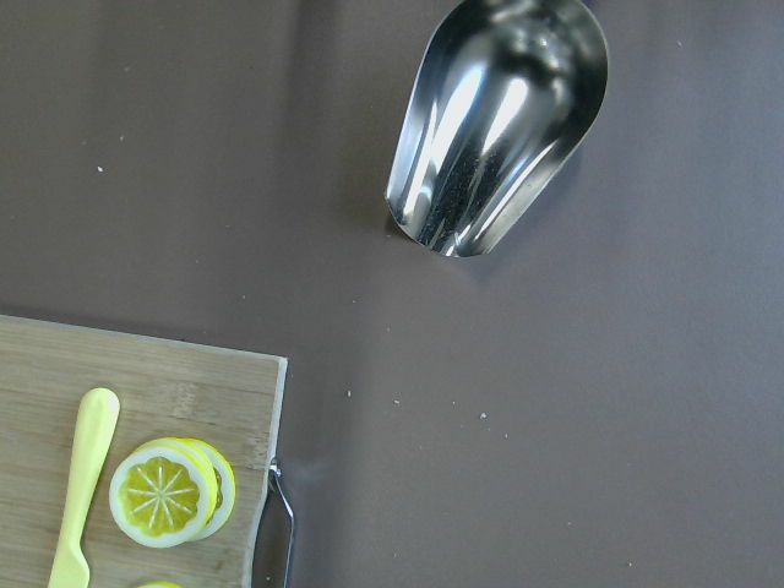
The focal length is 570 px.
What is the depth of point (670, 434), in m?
0.328
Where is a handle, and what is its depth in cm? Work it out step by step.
Location: (99, 407)
Edge pixels: (66, 541), (104, 389)
Span in the image = sqrt((104 - 66)**2 + (541 - 389)**2) = 157 px
Physical span ~ 9.1 cm
Distance from the camera = focal length * physical span / span in the image = 570 * 9.1 / 157 = 33.0 cm
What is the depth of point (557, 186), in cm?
33.2
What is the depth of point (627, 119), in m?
0.330
